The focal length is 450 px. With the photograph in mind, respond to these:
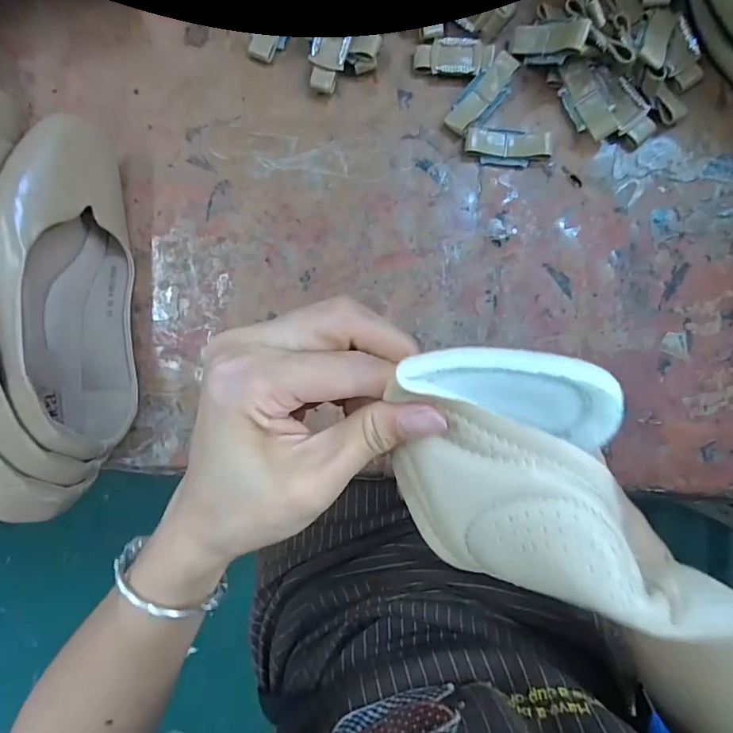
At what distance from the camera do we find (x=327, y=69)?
355 millimetres

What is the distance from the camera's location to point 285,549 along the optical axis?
43.5cm

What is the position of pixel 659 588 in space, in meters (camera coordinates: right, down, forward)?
(0.098, 0.074, 0.151)

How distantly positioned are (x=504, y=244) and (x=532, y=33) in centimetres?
16.0

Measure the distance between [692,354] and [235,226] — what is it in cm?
38.0

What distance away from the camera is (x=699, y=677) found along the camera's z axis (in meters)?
0.27

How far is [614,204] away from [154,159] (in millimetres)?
375

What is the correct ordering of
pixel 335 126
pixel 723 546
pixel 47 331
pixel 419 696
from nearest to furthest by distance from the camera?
1. pixel 419 696
2. pixel 47 331
3. pixel 335 126
4. pixel 723 546

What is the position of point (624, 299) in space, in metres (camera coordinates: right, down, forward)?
(0.205, -0.053, 0.359)

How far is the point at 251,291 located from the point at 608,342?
0.952 ft

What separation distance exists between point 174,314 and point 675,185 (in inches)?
16.44

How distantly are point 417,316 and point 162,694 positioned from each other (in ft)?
0.95

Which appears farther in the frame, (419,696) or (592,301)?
(592,301)

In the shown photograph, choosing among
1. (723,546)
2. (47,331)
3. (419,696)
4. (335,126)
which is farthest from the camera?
(723,546)

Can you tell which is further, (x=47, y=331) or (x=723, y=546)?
(x=723, y=546)

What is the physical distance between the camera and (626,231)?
1.182 feet

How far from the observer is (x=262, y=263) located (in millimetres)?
371

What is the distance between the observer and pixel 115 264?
372mm

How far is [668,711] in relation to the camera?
0.909 feet

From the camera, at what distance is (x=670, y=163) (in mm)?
360

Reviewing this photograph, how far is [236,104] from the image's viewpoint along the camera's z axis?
375 millimetres

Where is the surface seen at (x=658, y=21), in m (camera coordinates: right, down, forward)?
(0.222, -0.262, 0.344)

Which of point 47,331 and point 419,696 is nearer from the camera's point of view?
point 419,696
